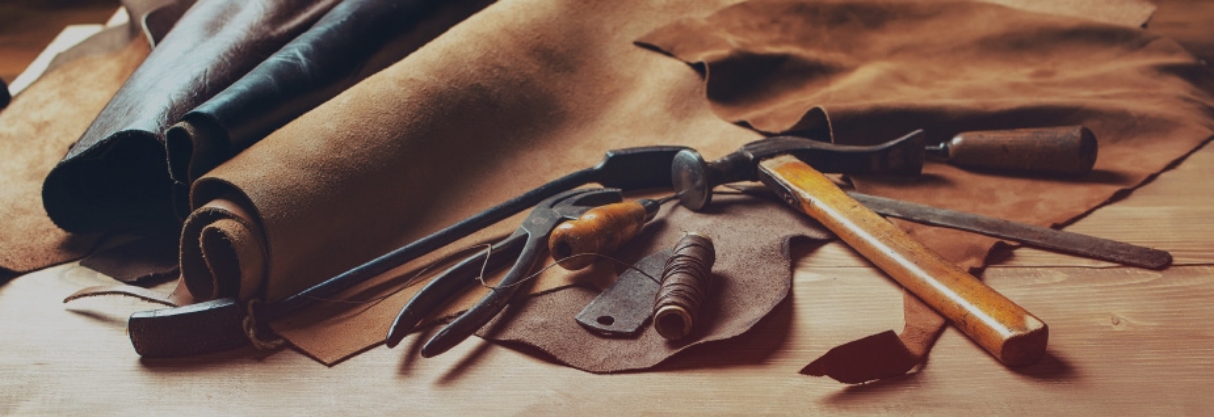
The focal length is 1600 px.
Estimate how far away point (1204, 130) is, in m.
0.914
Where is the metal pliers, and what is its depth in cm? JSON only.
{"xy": [500, 252], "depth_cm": 76.3}
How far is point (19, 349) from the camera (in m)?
0.723
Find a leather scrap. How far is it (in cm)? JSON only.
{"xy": [719, 316], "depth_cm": 71.6}
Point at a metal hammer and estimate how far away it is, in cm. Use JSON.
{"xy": [870, 239], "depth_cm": 74.8}
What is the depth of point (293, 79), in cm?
84.8
